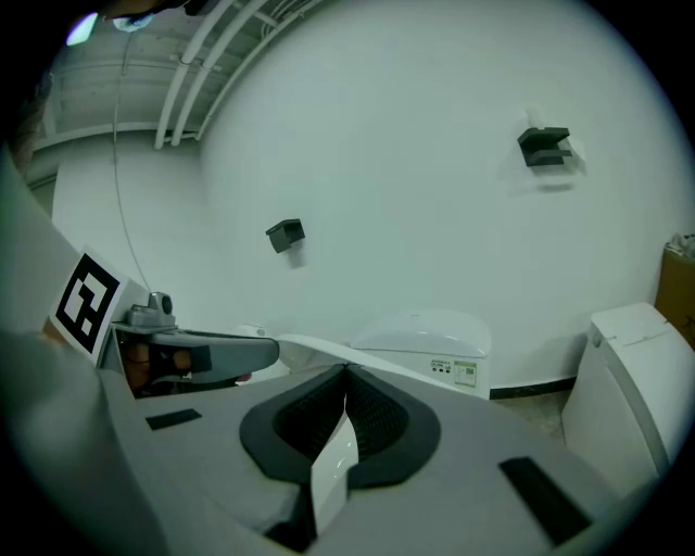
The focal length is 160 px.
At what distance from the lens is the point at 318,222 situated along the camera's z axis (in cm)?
75.6

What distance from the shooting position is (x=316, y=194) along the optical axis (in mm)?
715

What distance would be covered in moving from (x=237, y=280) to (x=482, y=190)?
1771mm

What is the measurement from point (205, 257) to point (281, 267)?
1008 millimetres

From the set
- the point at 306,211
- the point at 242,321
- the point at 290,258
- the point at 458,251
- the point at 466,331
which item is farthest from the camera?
the point at 242,321

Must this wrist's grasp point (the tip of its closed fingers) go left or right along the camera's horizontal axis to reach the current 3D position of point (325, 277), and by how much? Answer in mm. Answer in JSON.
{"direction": "left", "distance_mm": 102}

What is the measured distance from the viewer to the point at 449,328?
1.120ft

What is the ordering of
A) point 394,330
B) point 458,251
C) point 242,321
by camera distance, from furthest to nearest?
point 242,321 → point 458,251 → point 394,330

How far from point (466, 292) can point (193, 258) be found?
2.008 meters

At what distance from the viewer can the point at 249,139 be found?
813mm

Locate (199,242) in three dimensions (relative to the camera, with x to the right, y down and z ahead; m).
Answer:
(-1.422, -0.347, 1.253)

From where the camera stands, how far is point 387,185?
1.832ft

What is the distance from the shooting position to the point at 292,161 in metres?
0.716

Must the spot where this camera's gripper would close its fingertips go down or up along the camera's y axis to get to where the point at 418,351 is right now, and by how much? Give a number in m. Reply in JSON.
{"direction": "down", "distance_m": 0.124}

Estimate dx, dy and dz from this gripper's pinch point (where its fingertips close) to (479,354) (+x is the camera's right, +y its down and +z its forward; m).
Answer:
(0.288, 0.108, 0.165)

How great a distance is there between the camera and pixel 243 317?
1.514m

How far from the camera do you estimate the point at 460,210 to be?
46.4 cm

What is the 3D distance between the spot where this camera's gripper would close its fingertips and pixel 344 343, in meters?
0.883

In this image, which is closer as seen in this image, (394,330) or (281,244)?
(394,330)

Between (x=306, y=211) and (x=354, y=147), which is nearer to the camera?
(x=354, y=147)

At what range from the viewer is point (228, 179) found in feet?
3.403

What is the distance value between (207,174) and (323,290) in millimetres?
1759

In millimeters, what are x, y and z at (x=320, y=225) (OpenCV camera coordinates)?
(-121, -255, 757)

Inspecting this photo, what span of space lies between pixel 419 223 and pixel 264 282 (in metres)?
1.076

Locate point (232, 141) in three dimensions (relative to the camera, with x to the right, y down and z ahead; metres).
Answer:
(-0.887, -1.073, 0.903)

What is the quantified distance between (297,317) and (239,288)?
2.493 feet

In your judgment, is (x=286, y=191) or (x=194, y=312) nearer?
(x=286, y=191)
